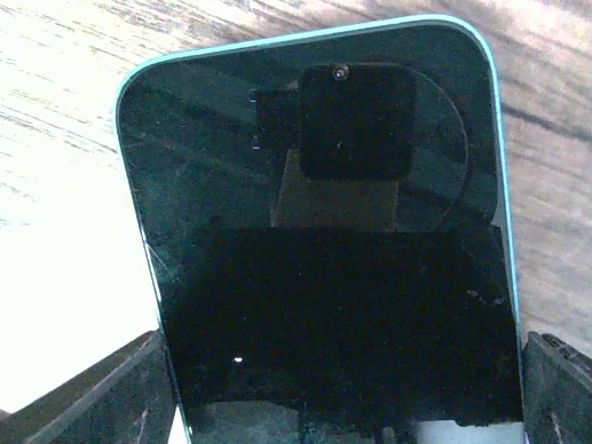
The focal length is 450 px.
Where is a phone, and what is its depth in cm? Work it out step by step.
Location: (338, 345)
Edge pixels: (154, 276), (511, 240)
Size in pixels = sqrt((511 - 154)^2 + (276 - 240)^2) = 359 px
Real size: about 7.1 cm
Distance = focal length * real size / size in pixels = 450 * 7.1 / 359 = 8.9 cm
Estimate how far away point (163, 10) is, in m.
0.09
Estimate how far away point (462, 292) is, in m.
0.09
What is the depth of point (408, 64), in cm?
8.2
